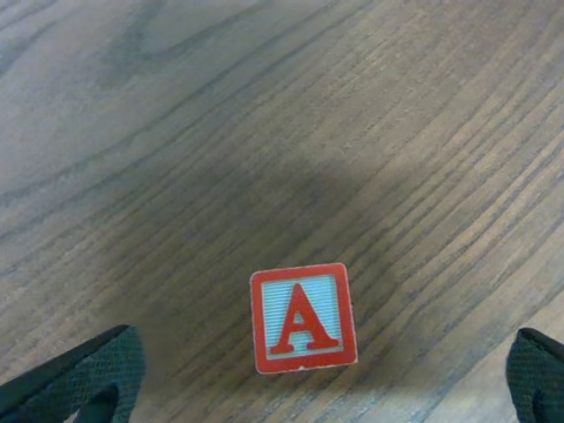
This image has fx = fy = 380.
grip width for the red-marked block @ (302, 316) - 1.2 inches.
the red-marked block @ (302, 316) depth from viewpoint - 4.5 inches.
